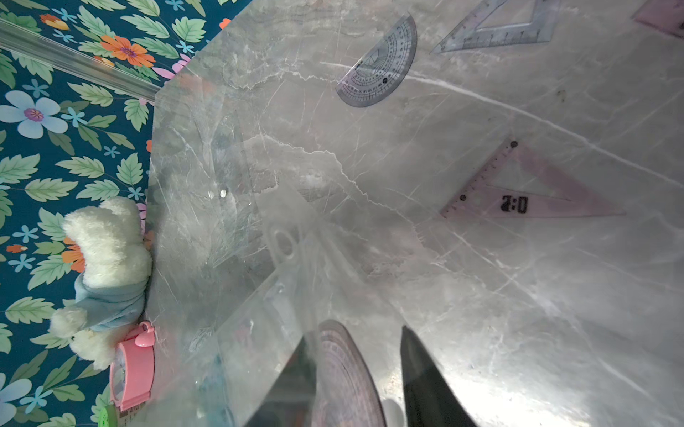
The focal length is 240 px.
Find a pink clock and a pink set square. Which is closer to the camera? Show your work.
Pink clock: pixel (133, 365), depth ≈ 45.1 cm
Pink set square: pixel (533, 196), depth ≈ 16.6 cm
Comparison: 16.6 < 45.1
Closer to the camera: pink set square
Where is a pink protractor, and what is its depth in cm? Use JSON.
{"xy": [344, 369], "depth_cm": 23.3}
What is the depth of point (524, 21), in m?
0.178
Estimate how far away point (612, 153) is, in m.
0.146
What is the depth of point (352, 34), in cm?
27.1
